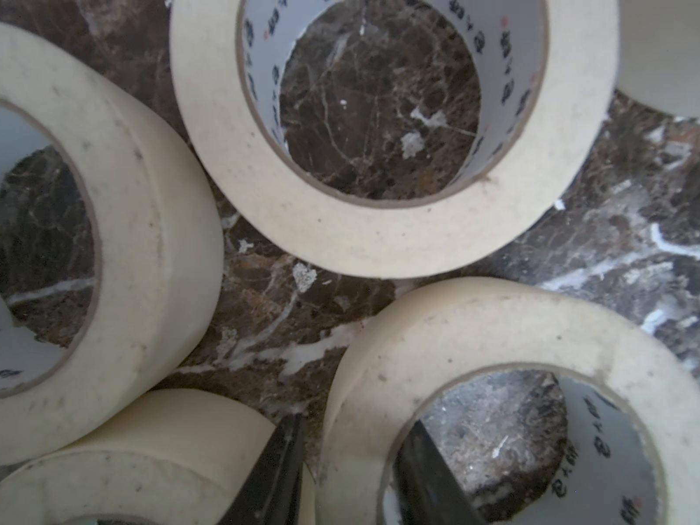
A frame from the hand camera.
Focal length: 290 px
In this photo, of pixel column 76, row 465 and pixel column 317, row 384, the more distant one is pixel column 317, row 384.
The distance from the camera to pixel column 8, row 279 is 118mm.
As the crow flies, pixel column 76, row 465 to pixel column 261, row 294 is 69mm.
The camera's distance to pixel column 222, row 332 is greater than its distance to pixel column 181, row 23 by 42mm.
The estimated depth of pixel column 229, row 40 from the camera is 76mm.
